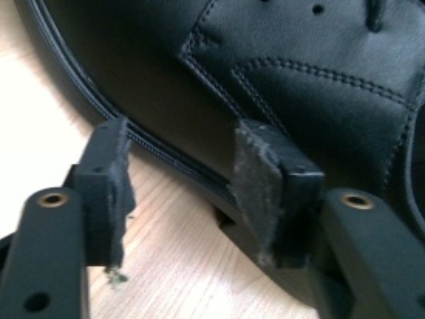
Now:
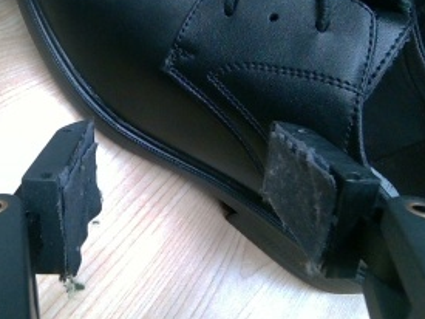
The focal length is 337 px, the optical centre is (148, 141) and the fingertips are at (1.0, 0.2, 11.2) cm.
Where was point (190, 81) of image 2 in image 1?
[210, 74]
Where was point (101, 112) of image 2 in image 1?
[93, 99]
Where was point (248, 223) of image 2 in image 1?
[245, 235]
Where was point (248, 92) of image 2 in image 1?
[278, 94]
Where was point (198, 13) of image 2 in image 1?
out of view
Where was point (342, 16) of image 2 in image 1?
[398, 16]
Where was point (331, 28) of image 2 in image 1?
[384, 29]
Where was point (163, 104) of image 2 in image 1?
[171, 97]
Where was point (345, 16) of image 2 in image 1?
[401, 16]
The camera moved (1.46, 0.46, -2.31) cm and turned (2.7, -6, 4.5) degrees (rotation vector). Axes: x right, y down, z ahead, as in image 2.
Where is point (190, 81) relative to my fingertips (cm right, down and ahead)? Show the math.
Same point in image 1: (210, 74)
Lens distortion: small
With the camera's turn undone = (210, 74) rotated by (-2.7, 6, -4.5) degrees = (242, 83)
Shift in x = 242 - 190 = 52 px
Pixels from centre = 242 - 148 = 94 px
Depth = (focal length * move right - pixels from centre * move ahead) / shift = (337 * 1.46 - 94 * (-2.31)) / 52 = (492.02 - (-217.14)) / 52 = 709.16 / 52 = 13.6 cm
Right of the camera = (x - centre x) * depth / focal length = (190 - 148) * 13.6 / 337 = 1.7 cm
Down from the camera = (y - centre y) * depth / focal length = (81 - 141) * 13.6 / 337 = -2.4 cm
Offset = (right, down, depth) - fingertips = (1.7, -2.4, 13.6) - (1.0, 0.2, 11.2) = (0.7, -2.6, 2.4) cm
Is that point where the fingertips would close? no
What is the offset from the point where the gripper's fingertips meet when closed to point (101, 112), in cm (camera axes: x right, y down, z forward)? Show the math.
Same point in image 1: (93, 99)
Lens distortion: small
With the camera's turn undone = (93, 99) rotated by (-2.7, 6, -4.5) degrees = (126, 118)
Shift in x = 126 - 101 = 25 px
Pixels from centre = 126 - 148 = -22 px
Depth = (focal length * move right - pixels from centre * move ahead) / shift = (337 * 1.46 - (-22) * (-2.31)) / 25 = (492.02 - 50.82) / 25 = 441.2 / 25 = 17.6 cm
Right of the camera = (x - centre x) * depth / focal length = (101 - 148) * 17.6 / 337 = -2.5 cm
Down from the camera = (y - centre y) * depth / focal length = (112 - 141) * 17.6 / 337 = -1.5 cm
Offset = (right, down, depth) - fingertips = (-2.5, -1.5, 17.6) - (1.0, 0.2, 11.2) = (-3.5, -1.7, 6.4) cm
Is that point where the fingertips would close? no
